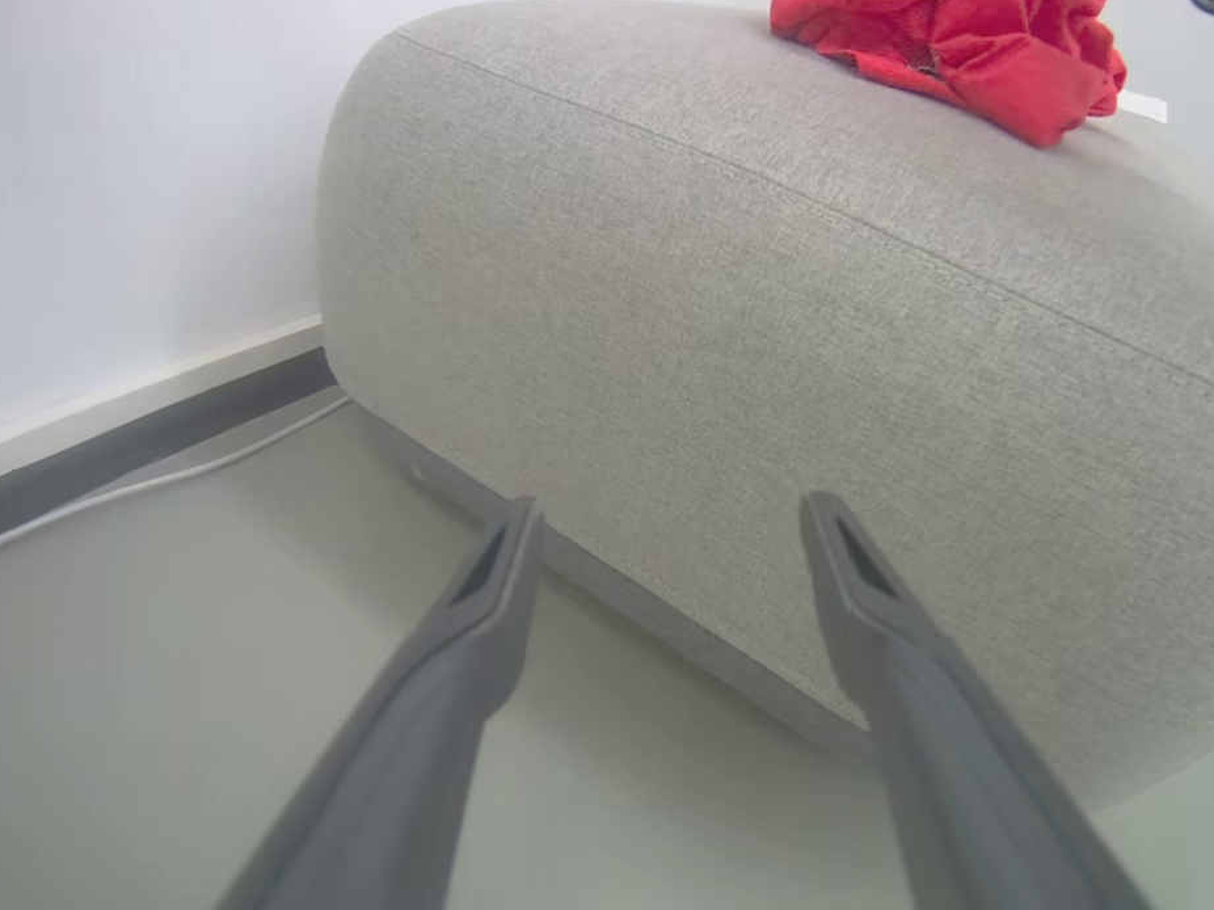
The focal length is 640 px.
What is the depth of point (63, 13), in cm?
31.2
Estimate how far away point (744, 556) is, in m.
0.293
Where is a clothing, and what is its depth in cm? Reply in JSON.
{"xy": [957, 32], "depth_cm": 30.3}
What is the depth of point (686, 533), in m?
0.303
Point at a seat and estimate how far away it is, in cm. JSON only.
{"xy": [827, 333], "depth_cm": 24.2}
